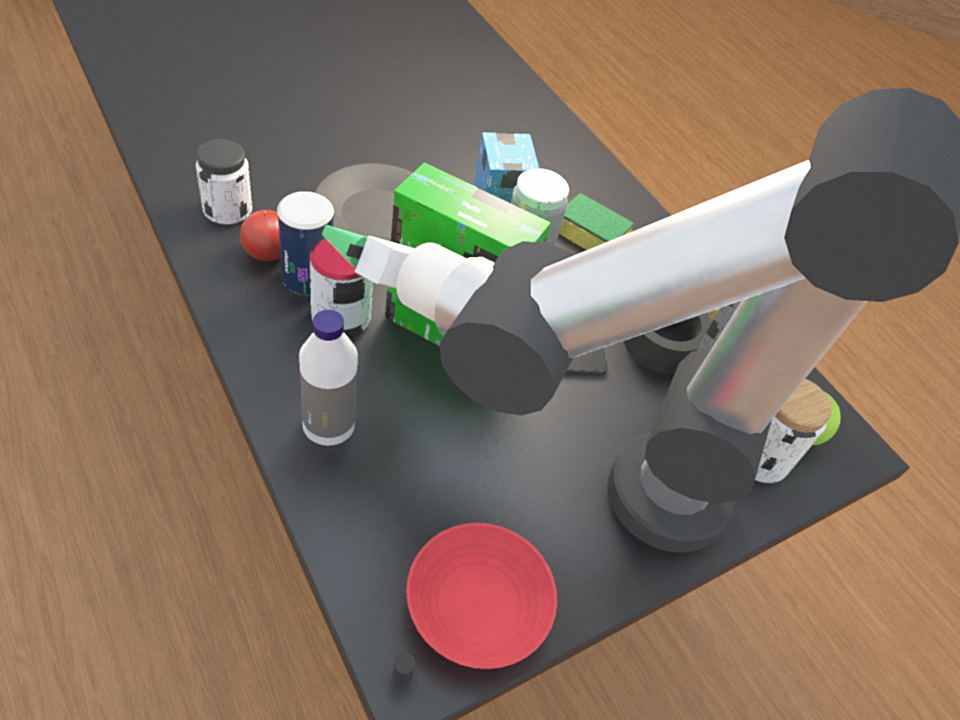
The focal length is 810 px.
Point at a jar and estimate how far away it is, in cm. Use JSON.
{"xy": [223, 181], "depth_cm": 104.6}
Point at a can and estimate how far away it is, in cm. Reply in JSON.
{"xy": [301, 236], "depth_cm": 96.5}
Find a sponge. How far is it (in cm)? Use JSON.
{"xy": [592, 223], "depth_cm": 116.1}
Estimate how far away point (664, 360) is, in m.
1.03
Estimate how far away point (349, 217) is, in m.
1.15
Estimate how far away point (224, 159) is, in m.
1.04
